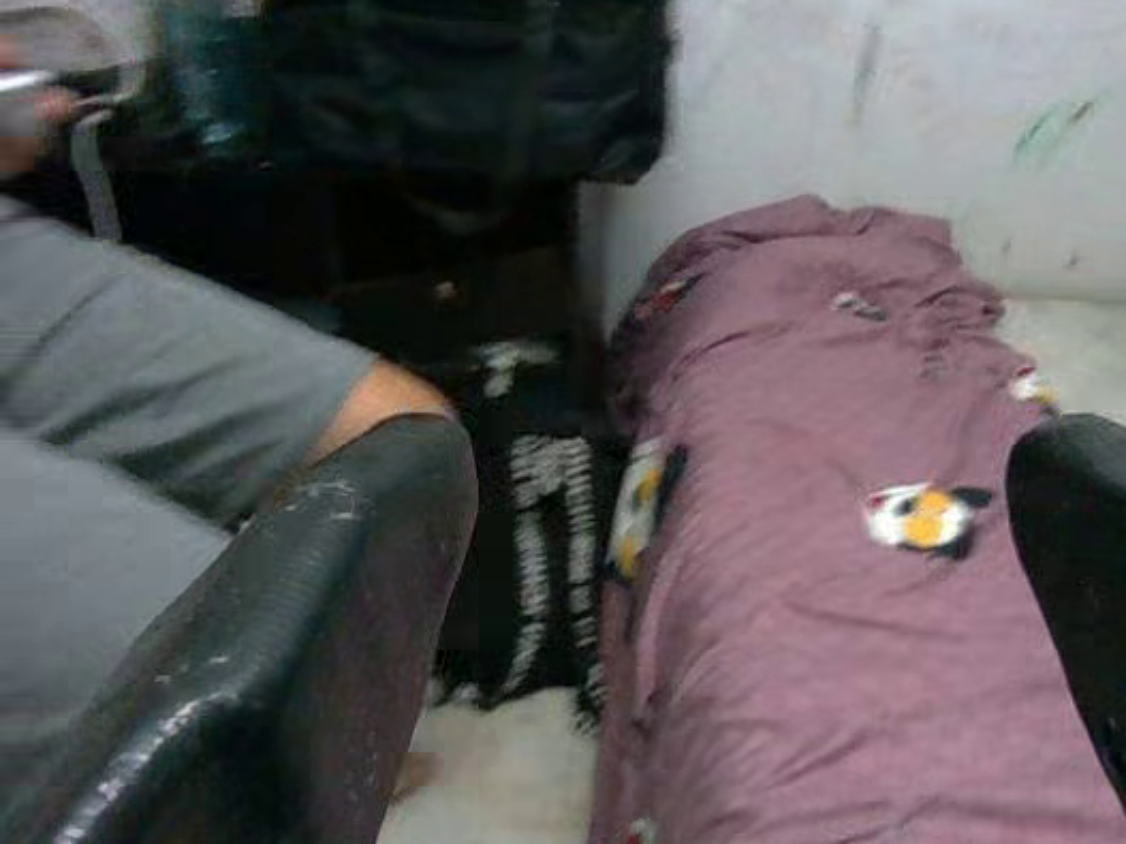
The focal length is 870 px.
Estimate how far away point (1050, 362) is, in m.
1.20
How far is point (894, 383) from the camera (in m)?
1.02
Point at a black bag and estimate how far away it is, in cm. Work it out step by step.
Pixel: (492, 41)
Edge pixels: (263, 40), (667, 40)
Size in pixels = 667 − 263 = 404 px
True size ≈ 43.1 cm
Distance = focal length × true size / size in pixels = 870 × 43.1 / 404 = 92.8 cm
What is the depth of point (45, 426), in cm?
59.5
